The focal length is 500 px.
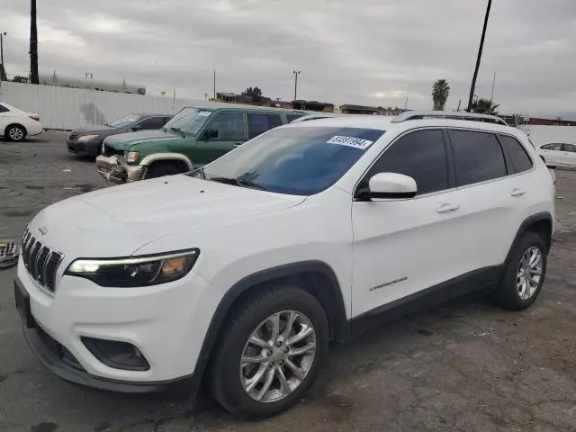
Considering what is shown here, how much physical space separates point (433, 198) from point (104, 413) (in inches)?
100

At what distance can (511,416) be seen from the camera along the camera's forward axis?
9.86 ft

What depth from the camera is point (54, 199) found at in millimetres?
8672

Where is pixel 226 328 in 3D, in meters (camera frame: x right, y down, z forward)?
(-0.32, 0.58, 2.59)

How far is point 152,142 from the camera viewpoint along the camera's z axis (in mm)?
8156

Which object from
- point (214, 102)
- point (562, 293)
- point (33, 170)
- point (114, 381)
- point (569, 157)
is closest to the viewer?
point (114, 381)

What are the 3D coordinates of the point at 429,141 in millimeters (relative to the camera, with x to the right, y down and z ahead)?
(1073, -562, 3805)

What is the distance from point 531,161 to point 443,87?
68.6 meters

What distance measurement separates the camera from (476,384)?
11.0 ft

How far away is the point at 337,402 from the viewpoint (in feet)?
10.1

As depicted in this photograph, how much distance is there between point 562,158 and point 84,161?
67.4 feet

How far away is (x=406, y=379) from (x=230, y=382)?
137 centimetres

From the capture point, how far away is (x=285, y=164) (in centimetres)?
356

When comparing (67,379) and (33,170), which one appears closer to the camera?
(67,379)

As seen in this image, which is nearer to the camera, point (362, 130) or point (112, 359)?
point (112, 359)

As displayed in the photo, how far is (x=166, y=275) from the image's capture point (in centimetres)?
238

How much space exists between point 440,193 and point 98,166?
6.99 metres

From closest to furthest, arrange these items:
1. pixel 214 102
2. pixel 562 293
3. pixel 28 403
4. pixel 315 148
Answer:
1. pixel 28 403
2. pixel 315 148
3. pixel 562 293
4. pixel 214 102

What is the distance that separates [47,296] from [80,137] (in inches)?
492

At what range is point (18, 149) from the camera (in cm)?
1545

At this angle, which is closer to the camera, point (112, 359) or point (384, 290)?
point (112, 359)

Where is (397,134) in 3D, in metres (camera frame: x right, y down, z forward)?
(0.77, -0.58, 3.55)

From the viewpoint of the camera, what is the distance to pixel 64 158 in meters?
14.3
